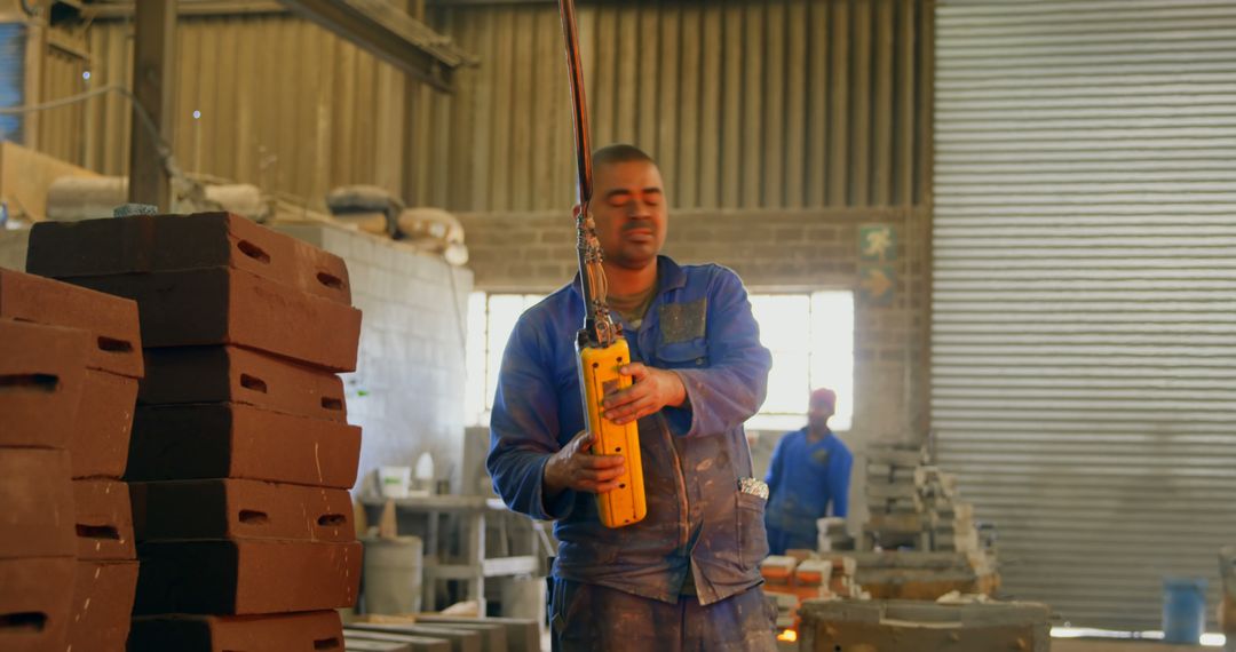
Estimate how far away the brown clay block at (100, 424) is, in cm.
336.3
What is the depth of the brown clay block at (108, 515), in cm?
338.5
